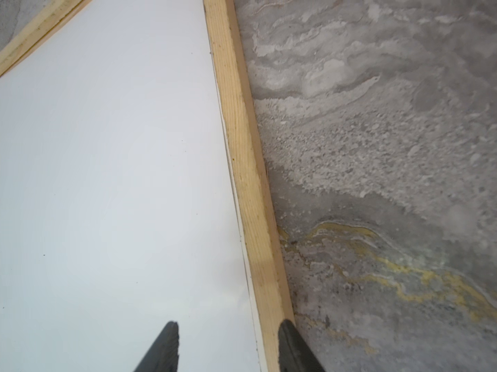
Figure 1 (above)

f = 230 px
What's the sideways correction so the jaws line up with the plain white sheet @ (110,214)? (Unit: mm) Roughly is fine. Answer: 89 millimetres to the left, roughly.
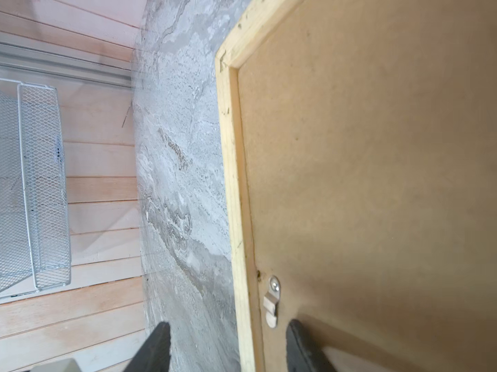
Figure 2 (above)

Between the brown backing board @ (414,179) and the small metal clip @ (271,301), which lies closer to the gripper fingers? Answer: The small metal clip sits closer.
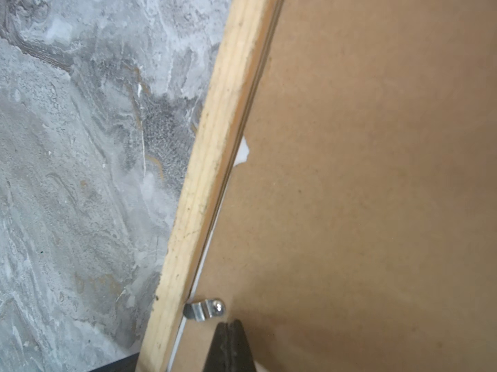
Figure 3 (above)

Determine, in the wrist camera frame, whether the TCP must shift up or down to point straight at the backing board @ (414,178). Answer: That's a move up.
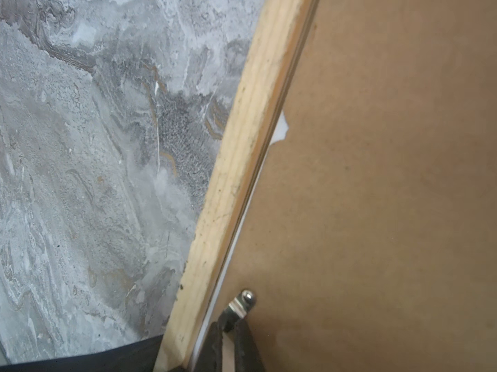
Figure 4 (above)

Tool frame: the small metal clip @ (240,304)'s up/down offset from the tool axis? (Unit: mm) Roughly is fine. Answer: 3 millimetres up.
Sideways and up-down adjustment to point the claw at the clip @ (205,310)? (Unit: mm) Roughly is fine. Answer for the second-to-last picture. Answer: Move 9 millimetres to the left and 0 millimetres up to align with the clip @ (205,310).
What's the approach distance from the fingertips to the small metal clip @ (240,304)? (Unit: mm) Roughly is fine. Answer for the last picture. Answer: Close to 11 millimetres.
